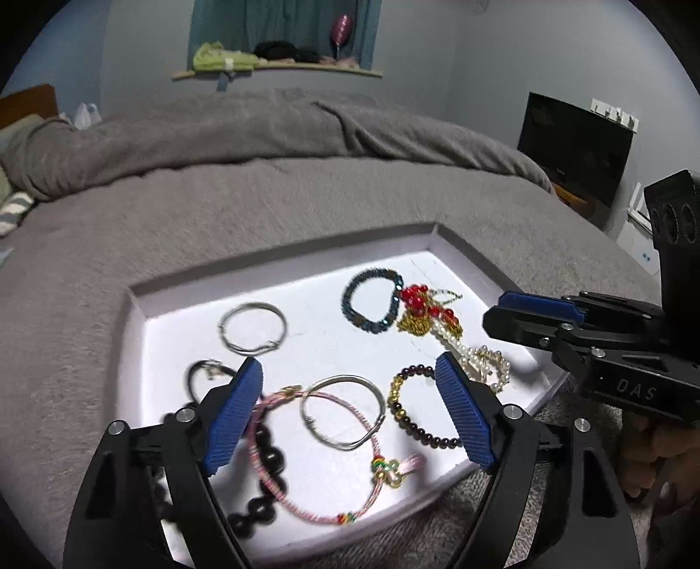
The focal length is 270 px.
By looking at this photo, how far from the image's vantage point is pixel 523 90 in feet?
3.968

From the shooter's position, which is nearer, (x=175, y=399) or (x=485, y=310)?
(x=175, y=399)

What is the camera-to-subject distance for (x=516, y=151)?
687 mm

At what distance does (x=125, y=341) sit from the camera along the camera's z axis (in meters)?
0.135

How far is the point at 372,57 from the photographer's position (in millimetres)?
1567

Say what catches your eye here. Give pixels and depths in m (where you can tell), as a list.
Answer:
- white tray [175,315]: 0.182 m
- dark blue bead bracelet [350,306]
- pink cord bracelet [289,505]
- charm [205,367]: 0.152 m
- silver bangle [345,377]
- garnet bead bracelet [404,418]

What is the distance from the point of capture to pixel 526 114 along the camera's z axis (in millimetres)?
1130

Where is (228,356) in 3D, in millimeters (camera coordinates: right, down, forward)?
(-82, 45, 164)

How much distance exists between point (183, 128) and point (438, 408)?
2.219ft

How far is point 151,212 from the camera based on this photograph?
30.9 cm

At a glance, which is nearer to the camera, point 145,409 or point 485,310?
point 145,409

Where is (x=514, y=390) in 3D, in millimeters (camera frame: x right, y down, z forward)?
(118, 72, 159)

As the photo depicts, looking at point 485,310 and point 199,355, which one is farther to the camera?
point 485,310

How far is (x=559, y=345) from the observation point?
0.097 m

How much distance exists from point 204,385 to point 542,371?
248mm

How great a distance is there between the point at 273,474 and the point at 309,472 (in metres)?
0.020

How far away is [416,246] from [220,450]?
0.815ft

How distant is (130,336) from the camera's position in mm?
144
